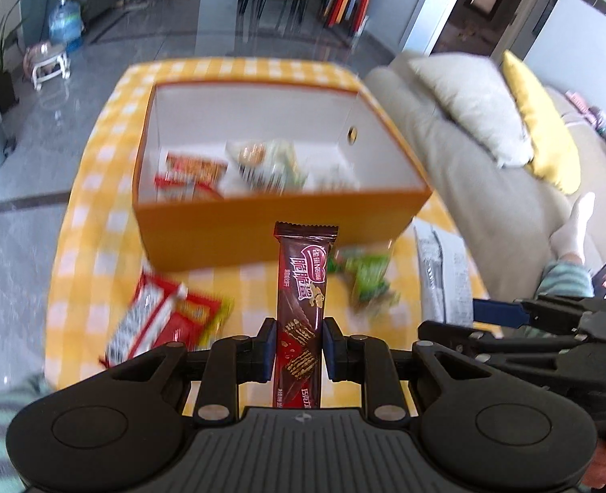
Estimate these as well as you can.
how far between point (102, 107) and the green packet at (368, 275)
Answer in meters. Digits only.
1.372

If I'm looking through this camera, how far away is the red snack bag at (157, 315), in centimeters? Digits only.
23.7

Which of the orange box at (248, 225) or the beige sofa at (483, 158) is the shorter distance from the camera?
orange box

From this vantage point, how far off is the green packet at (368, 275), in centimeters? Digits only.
31.4

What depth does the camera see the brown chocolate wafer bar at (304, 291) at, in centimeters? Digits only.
14.6

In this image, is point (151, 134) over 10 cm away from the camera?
yes

